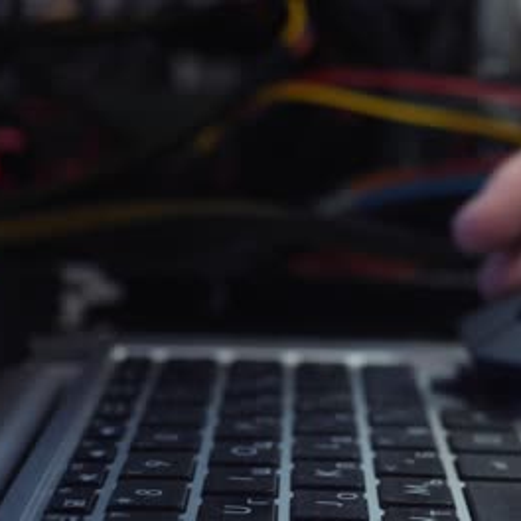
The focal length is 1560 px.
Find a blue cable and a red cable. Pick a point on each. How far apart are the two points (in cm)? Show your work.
Blue cable: pixel (419, 192), depth ~ 57.2 cm
Red cable: pixel (446, 87), depth ~ 58.7 cm
Gap across the image ~ 4.1 cm
Depth gap = 58.7 - 57.2 = 1.5 cm
Straight-line distance = sqrt(gap across the image**2 + depth gap**2) = sqrt(4.1**2 + 1.5**2) = 4.4 cm
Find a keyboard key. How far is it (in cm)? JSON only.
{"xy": [148, 496], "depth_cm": 37.3}
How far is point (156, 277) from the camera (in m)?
0.550
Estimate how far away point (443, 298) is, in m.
0.556
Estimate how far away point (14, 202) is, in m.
0.530
